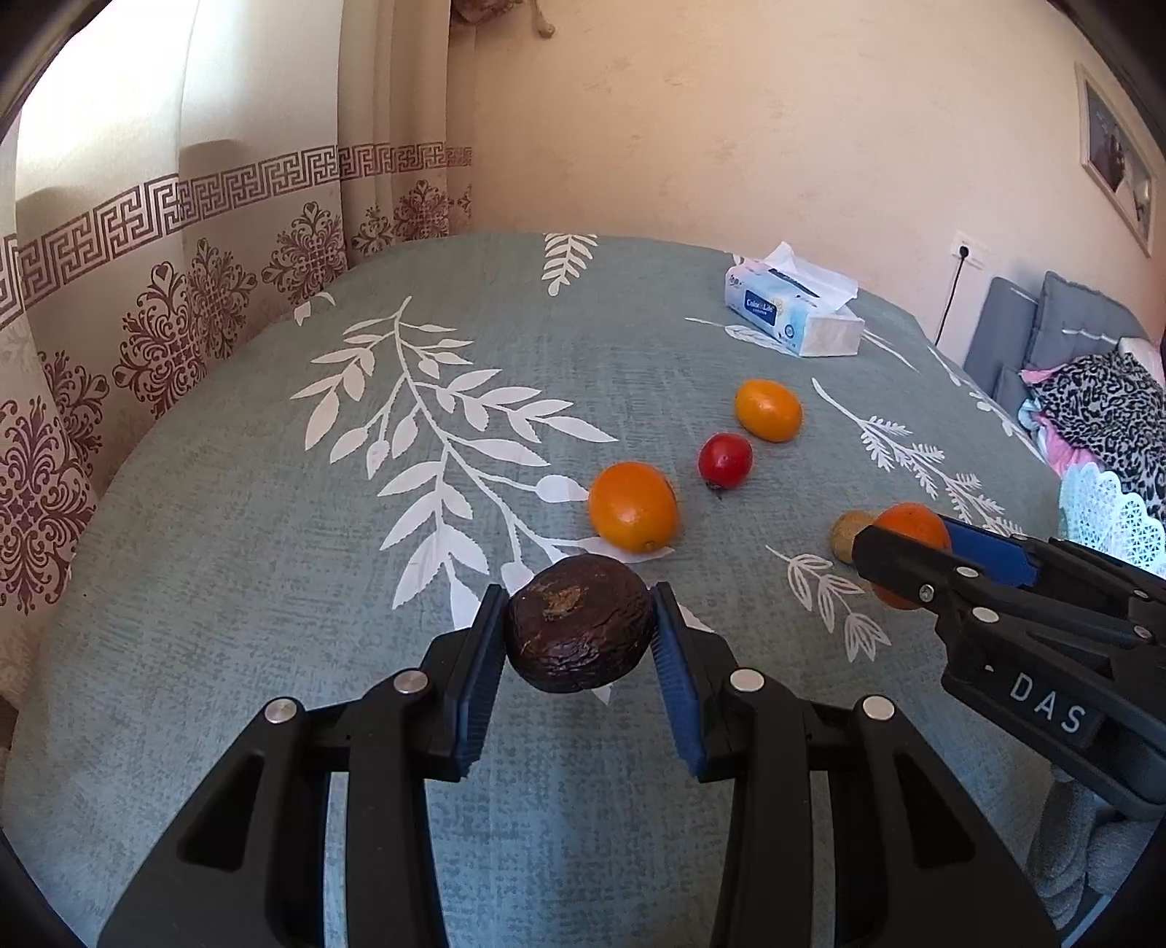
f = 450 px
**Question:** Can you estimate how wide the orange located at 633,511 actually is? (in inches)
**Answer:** To fit around the orange located at 633,511, the fingers should spread 1.4 inches.

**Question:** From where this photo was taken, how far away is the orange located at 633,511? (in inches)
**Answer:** The z-distance from the camera to the orange located at 633,511 is 7.0 inches.

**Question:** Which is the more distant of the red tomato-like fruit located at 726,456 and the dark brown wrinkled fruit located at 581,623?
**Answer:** For the red tomato-like fruit located at 726,456 versus the dark brown wrinkled fruit located at 581,623, the deeper object is the red tomato-like fruit.

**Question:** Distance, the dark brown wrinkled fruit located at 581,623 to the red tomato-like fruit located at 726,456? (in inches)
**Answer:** Straight-line distance, the dark brown wrinkled fruit located at 581,623 to the red tomato-like fruit located at 726,456: 5.6 inches.

